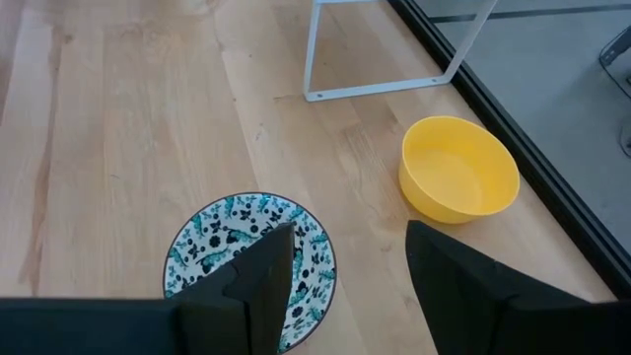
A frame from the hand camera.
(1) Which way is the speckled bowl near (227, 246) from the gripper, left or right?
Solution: Left
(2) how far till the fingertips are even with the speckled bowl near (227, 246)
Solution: ~13.7 centimetres
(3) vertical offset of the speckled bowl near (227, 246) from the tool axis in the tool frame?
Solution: Down: 9.1 centimetres
